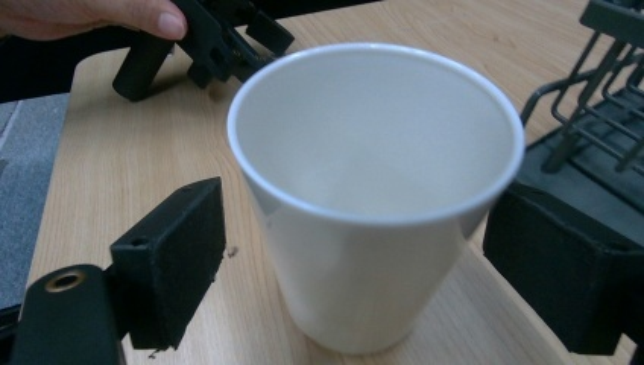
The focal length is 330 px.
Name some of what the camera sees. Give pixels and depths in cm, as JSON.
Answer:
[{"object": "white cup", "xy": [375, 189], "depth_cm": 13.8}, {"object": "table", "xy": [129, 175], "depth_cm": 21.4}, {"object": "basket", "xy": [600, 114], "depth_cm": 17.0}]

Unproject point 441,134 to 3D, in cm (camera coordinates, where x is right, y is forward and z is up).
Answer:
(4.1, 11.3, 1.6)

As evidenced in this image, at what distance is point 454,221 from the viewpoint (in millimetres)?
71

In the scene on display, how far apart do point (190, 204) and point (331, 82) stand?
0.065 meters

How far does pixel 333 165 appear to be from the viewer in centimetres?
13.2

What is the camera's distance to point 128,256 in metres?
0.061

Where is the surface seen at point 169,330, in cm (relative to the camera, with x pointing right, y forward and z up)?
(-3.1, 6.6, -3.0)

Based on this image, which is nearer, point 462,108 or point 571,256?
point 571,256

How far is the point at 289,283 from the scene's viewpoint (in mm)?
109

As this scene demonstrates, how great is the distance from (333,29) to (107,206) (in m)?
0.283

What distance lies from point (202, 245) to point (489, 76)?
0.291m

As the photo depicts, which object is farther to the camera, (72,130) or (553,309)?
(72,130)

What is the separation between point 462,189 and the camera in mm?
109

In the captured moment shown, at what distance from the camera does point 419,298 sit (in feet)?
0.344

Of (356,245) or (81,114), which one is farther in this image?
(81,114)

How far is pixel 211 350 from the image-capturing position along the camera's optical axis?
0.462 feet

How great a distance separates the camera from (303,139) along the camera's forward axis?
0.121 metres

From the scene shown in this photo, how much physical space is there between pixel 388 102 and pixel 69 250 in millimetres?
183
